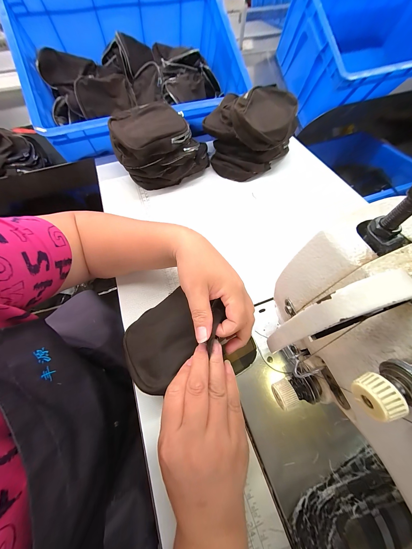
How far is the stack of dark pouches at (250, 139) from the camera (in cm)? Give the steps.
Edge pixels: (253, 87), (253, 178)
Actual size ≈ 21.4 cm
Size in the image = 178 − 87 = 91 px
Focal length ≈ 190 px
Distance = focal length × actual size / size in the image = 190 × 21.4 / 91 = 44.7 cm
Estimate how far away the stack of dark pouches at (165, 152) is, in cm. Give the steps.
Edge pixels: (136, 106), (176, 185)
Actual size ≈ 19.3 cm
Size in the image = √((176 − 136)² + (185 − 106)²) = 89 px
Distance = focal length × actual size / size in the image = 190 × 19.3 / 89 = 41.2 cm
